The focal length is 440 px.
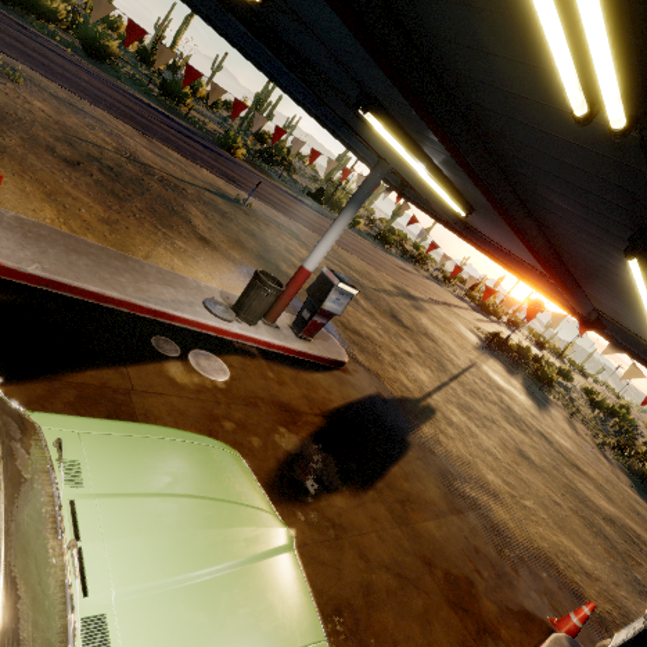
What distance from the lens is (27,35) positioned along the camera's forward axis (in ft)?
55.6

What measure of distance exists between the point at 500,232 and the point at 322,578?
5869mm

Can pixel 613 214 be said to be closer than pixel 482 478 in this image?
Yes

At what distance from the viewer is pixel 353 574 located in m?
5.10

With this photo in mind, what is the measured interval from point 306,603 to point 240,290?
766cm

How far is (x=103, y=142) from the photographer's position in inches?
473

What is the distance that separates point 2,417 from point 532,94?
3284 millimetres

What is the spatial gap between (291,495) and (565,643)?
4501mm

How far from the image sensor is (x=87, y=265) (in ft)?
21.3

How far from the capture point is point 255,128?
8734 millimetres

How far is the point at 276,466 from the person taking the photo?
5.80 meters

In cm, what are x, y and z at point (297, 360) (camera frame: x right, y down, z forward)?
(-49, 71, 896)

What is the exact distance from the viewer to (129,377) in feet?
17.9

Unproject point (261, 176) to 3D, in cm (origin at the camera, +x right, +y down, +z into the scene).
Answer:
(-378, -917, 2726)

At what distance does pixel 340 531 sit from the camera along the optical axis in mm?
5542

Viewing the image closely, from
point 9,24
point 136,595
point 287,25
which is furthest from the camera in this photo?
point 9,24

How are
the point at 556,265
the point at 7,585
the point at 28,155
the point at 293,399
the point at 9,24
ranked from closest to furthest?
the point at 7,585, the point at 556,265, the point at 293,399, the point at 28,155, the point at 9,24

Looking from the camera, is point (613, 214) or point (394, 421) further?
point (394, 421)

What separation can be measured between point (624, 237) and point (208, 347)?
5.79 meters

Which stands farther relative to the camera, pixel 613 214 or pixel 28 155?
pixel 28 155

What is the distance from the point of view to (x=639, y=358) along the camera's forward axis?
7.38 metres

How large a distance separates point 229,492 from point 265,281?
16.2 feet

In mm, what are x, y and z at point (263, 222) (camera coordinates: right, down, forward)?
(-2187, -3850, 16660)
